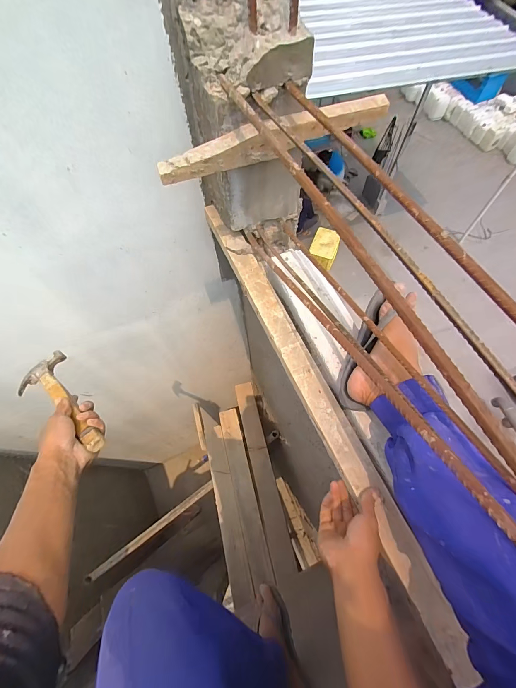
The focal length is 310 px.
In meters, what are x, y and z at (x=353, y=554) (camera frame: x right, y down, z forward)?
(0.127, 0.282, 0.411)

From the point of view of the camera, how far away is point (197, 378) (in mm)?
1819

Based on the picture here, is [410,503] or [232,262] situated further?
[232,262]

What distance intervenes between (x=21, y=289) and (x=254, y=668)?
3.203 feet

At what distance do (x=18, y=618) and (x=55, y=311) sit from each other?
0.82 metres

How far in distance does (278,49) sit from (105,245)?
1.784 ft

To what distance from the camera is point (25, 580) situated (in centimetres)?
30.7

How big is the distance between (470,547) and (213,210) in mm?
764

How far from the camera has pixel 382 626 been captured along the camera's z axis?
34.8 centimetres

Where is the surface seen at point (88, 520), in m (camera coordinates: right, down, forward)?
(-1.168, 1.219, 2.117)

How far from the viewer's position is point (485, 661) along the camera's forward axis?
320 millimetres

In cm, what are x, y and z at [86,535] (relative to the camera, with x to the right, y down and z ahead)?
(-116.0, 129.2, 207.8)

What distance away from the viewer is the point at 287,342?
62.2 cm

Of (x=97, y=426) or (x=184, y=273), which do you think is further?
(x=184, y=273)

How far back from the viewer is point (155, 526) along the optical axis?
1.68 m

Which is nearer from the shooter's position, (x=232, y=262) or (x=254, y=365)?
(x=232, y=262)

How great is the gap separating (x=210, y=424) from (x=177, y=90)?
5.165 feet

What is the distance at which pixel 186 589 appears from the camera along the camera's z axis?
50.4 centimetres

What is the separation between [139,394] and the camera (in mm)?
1877

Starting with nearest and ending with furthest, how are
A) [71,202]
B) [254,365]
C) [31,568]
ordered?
[31,568] < [71,202] < [254,365]

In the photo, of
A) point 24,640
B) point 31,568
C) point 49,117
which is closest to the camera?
point 24,640

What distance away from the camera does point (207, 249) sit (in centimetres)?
88.4

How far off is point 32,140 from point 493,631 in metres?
0.90
